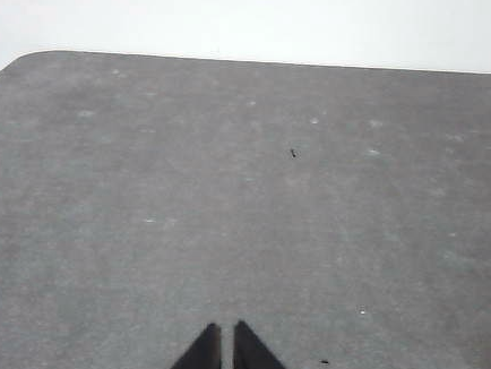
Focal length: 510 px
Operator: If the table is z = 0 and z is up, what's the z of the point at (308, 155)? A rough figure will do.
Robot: 0.00 m
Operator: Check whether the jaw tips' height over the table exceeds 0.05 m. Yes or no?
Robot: Yes
